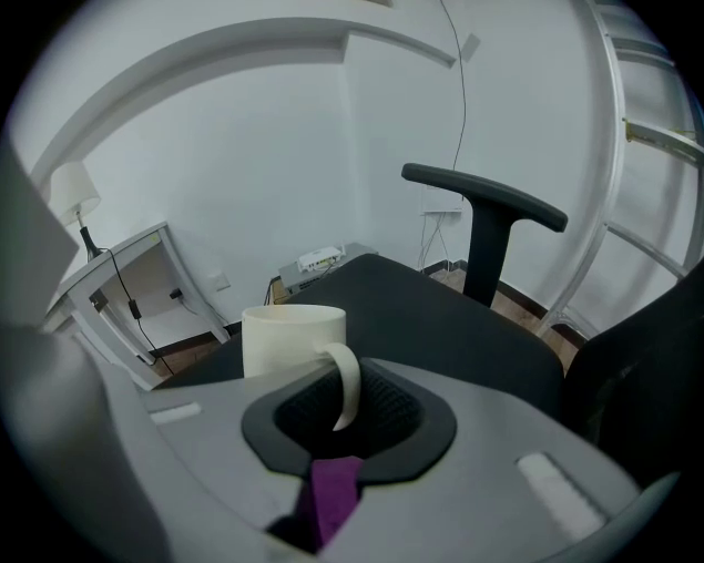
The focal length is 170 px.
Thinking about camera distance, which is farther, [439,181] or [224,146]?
[224,146]

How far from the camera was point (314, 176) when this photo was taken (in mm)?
682

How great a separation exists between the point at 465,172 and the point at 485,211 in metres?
0.907

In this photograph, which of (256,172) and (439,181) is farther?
(256,172)

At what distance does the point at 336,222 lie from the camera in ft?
2.702

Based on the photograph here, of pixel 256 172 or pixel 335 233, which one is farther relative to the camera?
pixel 335 233

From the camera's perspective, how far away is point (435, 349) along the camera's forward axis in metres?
0.184

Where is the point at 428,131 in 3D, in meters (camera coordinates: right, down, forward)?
(0.396, -0.782, 0.643)

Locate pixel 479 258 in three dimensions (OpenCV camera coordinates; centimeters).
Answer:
(19.5, -3.4, 21.8)

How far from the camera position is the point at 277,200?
2.220ft

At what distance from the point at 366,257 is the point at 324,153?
0.626 metres

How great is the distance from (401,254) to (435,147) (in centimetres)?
63.8

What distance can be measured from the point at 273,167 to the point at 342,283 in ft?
2.172

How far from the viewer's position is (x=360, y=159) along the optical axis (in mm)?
697

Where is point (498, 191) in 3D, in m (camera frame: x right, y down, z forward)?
(0.180, -0.111, 0.150)

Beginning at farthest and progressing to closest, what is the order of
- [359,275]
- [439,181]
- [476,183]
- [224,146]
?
[224,146] → [359,275] → [439,181] → [476,183]

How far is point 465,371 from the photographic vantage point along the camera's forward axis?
0.156 meters

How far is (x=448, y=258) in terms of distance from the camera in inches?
42.62

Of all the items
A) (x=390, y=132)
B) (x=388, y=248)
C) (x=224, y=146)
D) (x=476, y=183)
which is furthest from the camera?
(x=388, y=248)

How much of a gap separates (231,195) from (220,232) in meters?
0.175

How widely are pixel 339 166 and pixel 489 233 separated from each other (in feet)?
2.417

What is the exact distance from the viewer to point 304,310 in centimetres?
13.9

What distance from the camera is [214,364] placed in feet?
0.621
